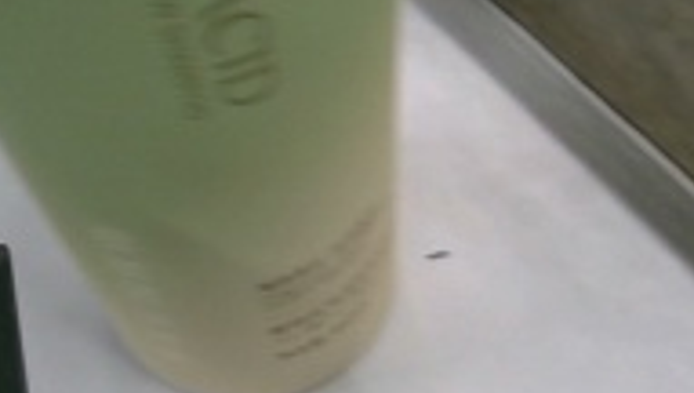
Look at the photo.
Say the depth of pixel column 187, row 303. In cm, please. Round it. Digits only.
15
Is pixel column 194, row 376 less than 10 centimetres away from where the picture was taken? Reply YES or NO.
NO
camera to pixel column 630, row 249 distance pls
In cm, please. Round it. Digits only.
22
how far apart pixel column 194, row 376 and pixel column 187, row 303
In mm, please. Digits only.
40
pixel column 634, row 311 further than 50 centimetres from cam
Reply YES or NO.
NO
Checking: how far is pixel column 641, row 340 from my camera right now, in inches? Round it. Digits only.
8
